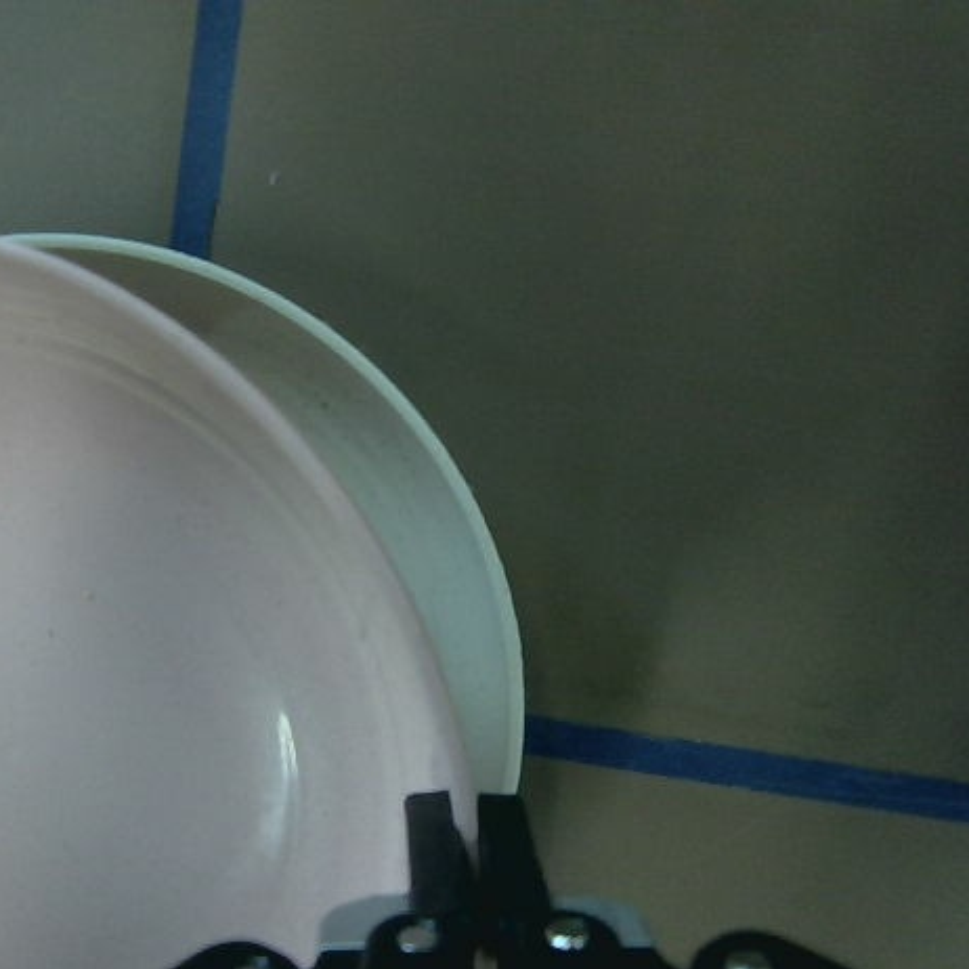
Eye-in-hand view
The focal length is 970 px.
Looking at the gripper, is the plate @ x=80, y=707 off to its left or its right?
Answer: left
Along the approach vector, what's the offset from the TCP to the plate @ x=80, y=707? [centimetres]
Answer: 3.1 cm
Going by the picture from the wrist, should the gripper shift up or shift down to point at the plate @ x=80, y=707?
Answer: up
